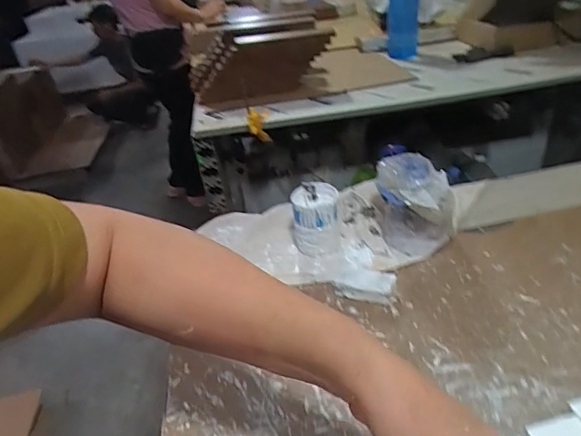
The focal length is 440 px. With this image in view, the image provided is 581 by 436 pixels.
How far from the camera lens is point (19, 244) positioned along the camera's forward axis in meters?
0.238

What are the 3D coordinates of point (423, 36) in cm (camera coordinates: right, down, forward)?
(49.0, -66.8, 160.1)

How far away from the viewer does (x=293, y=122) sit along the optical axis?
130.2 centimetres

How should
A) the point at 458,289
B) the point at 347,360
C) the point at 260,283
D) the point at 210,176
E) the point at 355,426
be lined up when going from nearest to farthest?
the point at 347,360 → the point at 260,283 → the point at 355,426 → the point at 458,289 → the point at 210,176

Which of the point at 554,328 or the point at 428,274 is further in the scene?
the point at 428,274

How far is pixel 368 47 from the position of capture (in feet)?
5.563

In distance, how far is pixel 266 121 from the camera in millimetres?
1316

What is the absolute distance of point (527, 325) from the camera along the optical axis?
0.488 meters

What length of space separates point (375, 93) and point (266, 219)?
748 millimetres

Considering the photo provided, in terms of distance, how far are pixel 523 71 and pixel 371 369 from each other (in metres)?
1.315

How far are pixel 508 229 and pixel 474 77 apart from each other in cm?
85.1

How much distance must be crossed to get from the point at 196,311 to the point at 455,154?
59.93 inches

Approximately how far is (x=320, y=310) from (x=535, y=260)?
433mm

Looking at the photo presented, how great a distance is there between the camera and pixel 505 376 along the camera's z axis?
440 millimetres

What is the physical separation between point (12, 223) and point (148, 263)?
8.1 centimetres

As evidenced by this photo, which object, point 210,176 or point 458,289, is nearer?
point 458,289

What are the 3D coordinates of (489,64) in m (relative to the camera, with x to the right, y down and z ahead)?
(0.603, -0.463, 1.302)

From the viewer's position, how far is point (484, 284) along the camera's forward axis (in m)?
0.555

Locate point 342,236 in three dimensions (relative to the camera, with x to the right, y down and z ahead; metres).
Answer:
(0.082, 0.028, 0.683)

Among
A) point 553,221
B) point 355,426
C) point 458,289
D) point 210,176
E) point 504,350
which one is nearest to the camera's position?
point 355,426

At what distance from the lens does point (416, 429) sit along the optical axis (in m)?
0.243

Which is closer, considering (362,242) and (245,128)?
(362,242)

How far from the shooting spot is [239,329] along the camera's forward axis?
283mm
